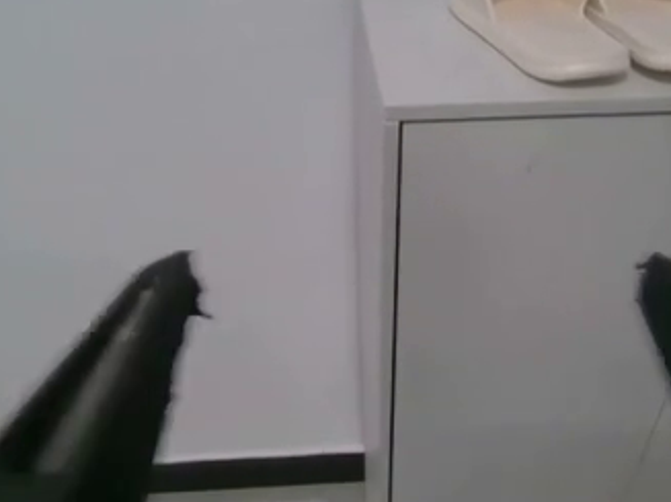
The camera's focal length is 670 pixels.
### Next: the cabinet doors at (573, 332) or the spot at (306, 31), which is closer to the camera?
cabinet doors at (573, 332)

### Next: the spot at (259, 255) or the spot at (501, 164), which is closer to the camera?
spot at (501, 164)

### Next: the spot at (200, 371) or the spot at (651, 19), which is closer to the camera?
spot at (651, 19)

